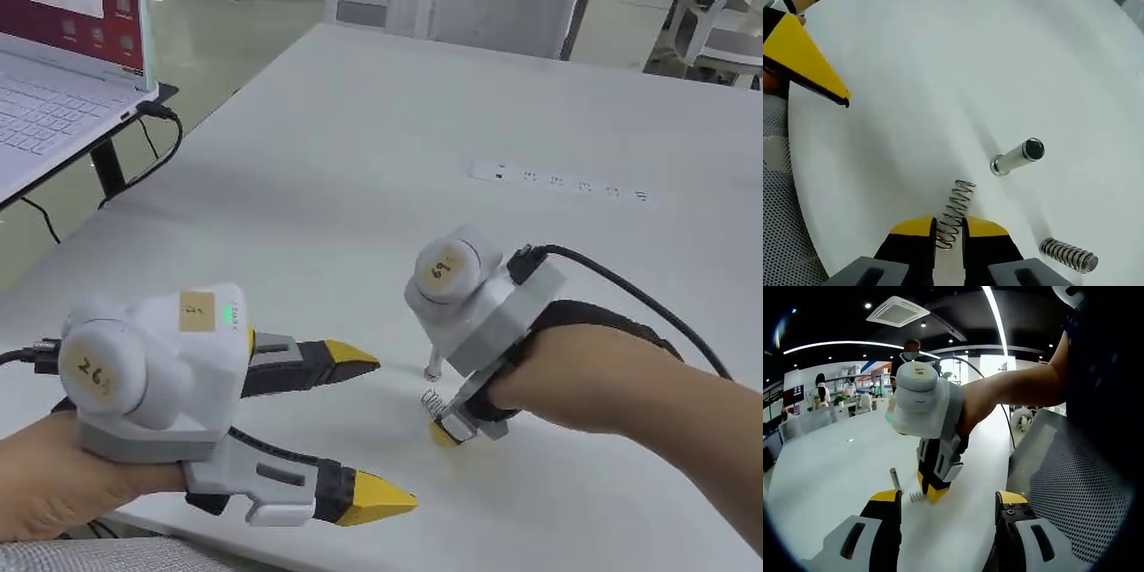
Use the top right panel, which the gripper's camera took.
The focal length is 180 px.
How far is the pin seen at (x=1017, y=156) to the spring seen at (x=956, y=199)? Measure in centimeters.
Estimated: 6.0 cm.
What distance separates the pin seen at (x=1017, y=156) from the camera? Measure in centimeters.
I'd say 8.7 cm.
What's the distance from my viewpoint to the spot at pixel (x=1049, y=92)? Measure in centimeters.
I'd say 15.9 cm.
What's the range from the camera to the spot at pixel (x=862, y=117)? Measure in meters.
I'd estimate 0.141 m.
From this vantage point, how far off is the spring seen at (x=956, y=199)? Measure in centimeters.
Roughly 12.7 cm from the viewpoint.
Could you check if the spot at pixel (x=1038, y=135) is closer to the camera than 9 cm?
nope
